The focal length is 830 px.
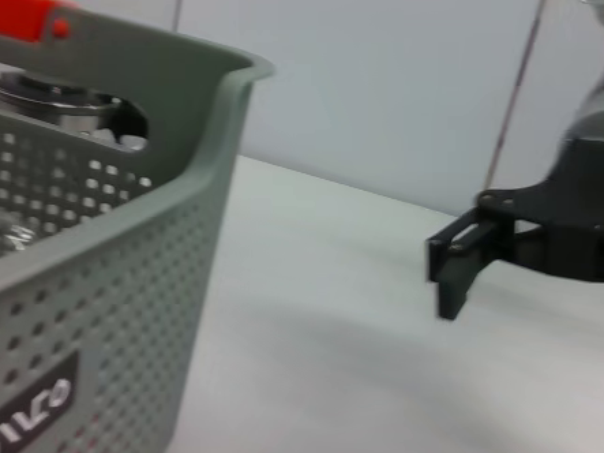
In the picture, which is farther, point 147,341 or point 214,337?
point 214,337

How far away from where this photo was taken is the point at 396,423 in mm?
477

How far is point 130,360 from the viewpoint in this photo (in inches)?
11.95

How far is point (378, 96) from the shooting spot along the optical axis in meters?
0.893

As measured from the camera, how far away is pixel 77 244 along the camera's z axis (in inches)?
8.93

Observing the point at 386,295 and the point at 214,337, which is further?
the point at 386,295

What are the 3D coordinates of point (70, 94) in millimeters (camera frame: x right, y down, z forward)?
(-155, -88, 557)

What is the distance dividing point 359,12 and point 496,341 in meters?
0.419

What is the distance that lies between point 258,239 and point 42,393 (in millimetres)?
463

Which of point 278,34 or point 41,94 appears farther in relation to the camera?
point 278,34

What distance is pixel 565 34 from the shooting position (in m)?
0.817

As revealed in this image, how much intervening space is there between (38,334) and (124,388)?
0.078 meters

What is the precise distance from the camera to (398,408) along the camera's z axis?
492 mm

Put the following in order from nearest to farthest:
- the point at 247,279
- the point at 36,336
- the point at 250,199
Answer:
the point at 36,336 < the point at 247,279 < the point at 250,199

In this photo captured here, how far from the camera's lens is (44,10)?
1.350 feet

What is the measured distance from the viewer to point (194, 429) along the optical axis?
0.434 m

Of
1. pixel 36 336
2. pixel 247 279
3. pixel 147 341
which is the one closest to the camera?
pixel 36 336

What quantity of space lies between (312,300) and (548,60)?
1.282 feet

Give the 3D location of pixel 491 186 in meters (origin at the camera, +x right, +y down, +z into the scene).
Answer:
(0.201, -0.043, 0.880)

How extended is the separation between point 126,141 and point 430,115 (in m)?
0.407

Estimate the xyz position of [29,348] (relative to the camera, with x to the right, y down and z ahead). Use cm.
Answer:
(-7.5, 3.4, 23.2)

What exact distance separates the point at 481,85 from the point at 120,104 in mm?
424

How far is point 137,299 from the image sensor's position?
0.960 ft
